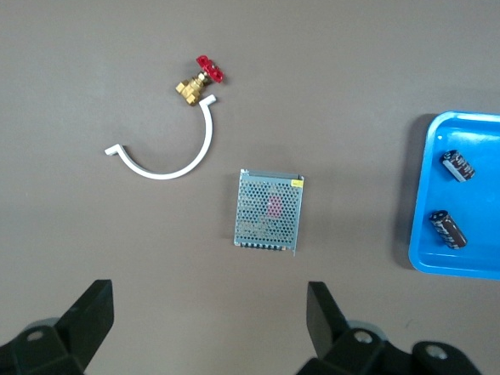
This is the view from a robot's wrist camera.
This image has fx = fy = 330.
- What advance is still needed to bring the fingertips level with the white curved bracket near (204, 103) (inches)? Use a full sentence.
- Ignoring sideways offset, the white curved bracket near (204, 103) is ahead of the fingertips along the gripper's axis by 14.6 inches.
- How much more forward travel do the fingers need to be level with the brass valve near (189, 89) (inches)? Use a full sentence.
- Ignoring sideways offset, the brass valve near (189, 89) is ahead of the fingertips along the gripper's axis by 14.6 inches.
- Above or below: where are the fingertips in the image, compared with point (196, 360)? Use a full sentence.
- The fingertips appear above point (196, 360) in the image.
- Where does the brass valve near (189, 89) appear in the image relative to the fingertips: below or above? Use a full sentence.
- In the image, the brass valve near (189, 89) is above the fingertips.
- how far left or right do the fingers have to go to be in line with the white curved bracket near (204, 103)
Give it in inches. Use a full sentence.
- Measured sideways from the fingers, the position of the white curved bracket near (204, 103) is 1.2 inches to the left.
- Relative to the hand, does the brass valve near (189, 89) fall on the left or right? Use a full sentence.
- Horizontally, the brass valve near (189, 89) is offset from the gripper to the left.
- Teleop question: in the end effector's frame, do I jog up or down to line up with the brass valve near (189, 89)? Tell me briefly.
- Move up.
